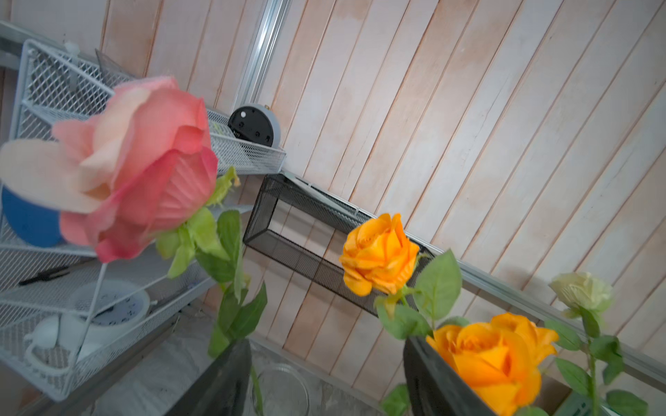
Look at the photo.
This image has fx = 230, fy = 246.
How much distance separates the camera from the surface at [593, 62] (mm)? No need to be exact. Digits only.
428
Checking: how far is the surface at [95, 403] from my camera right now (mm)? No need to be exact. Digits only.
350
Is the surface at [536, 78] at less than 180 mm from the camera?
nope
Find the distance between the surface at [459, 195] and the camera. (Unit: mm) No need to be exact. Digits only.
494
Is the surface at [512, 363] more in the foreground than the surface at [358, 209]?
yep
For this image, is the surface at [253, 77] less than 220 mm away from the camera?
nope
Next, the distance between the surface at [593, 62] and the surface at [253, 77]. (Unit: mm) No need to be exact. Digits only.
641
